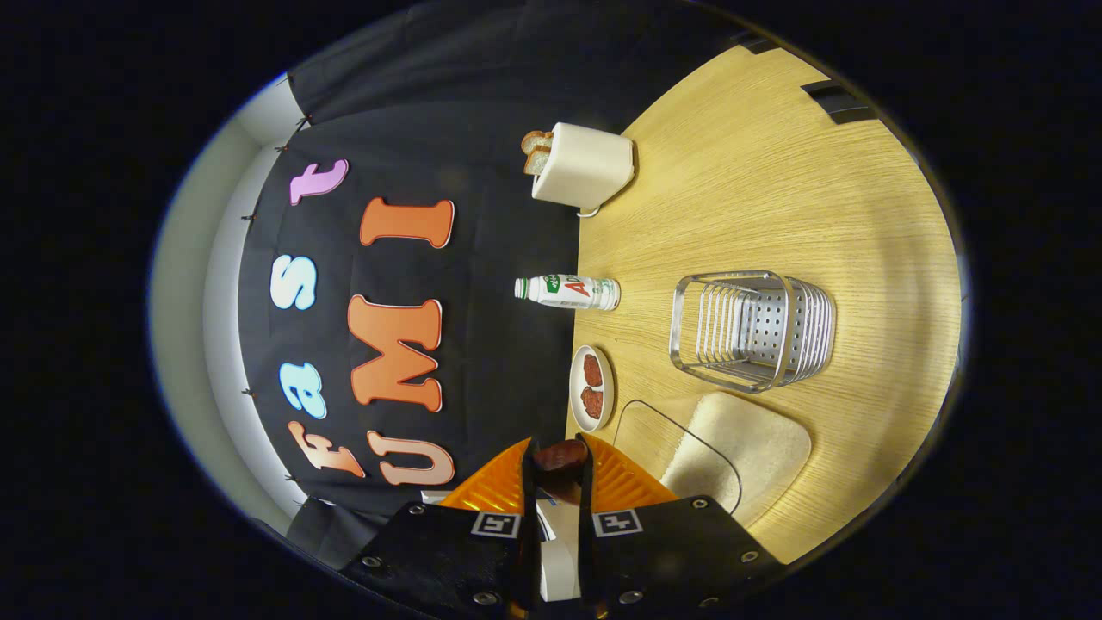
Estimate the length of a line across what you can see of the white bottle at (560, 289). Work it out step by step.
Actual size ≈ 17.8 cm
Endpoints: (515, 286), (619, 295)
Size in pixels = √((619 − 515)² + (295 − 286)²) = 104 px
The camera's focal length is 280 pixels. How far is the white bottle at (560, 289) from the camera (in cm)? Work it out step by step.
Depth = focal length × actual size ÷ size in pixels = 280 × 17.8 ÷ 104 = 47.9 cm
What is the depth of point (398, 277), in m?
0.687
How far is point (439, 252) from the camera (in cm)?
71.2
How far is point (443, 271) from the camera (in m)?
0.720
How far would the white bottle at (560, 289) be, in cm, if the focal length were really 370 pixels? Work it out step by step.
Depth = focal length × actual size ÷ size in pixels = 370 × 17.8 ÷ 104 = 63.3 cm
